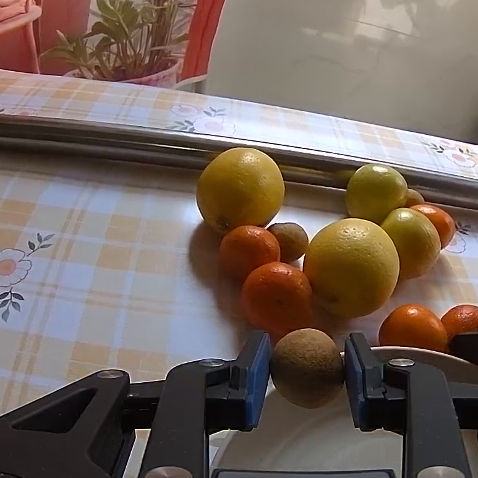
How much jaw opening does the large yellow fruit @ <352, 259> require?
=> 2.1 inches
